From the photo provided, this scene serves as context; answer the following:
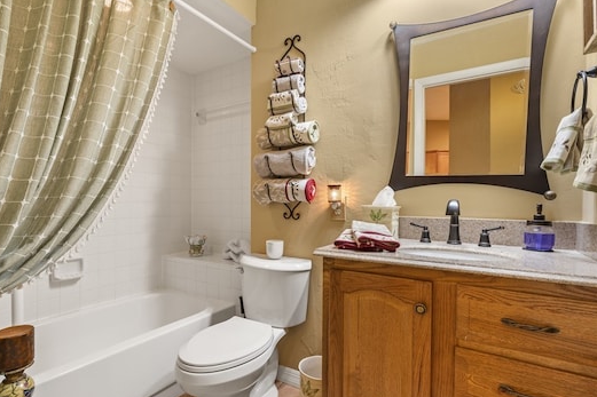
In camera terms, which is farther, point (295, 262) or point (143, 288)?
point (143, 288)

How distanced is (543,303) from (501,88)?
99 centimetres

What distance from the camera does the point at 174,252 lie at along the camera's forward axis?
8.37ft

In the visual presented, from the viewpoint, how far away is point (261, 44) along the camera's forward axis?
2083 millimetres

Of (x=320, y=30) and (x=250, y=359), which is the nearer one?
(x=250, y=359)

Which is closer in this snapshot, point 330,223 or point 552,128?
point 552,128

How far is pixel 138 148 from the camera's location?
1.18m

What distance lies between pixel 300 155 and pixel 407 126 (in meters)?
0.57

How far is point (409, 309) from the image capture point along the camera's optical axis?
104 centimetres

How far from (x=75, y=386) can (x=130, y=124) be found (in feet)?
3.72

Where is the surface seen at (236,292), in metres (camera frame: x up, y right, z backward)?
(-0.64, -0.43, -2.02)

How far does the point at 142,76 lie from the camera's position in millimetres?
1192

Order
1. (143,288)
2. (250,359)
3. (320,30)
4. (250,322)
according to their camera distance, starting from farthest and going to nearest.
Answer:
1. (143,288)
2. (320,30)
3. (250,322)
4. (250,359)

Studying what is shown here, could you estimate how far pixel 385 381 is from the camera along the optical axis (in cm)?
108

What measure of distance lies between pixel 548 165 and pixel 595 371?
66cm

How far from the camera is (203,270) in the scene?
2199 millimetres

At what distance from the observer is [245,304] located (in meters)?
1.73

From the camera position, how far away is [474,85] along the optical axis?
1488 mm

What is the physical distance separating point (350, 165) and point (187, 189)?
1616mm

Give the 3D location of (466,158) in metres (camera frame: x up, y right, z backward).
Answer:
(0.18, 0.78, -1.48)

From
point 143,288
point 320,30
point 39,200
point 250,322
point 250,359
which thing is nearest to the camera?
point 39,200

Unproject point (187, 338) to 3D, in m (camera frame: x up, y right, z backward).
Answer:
(-0.81, -0.65, -1.69)

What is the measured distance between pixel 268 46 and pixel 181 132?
3.62 ft
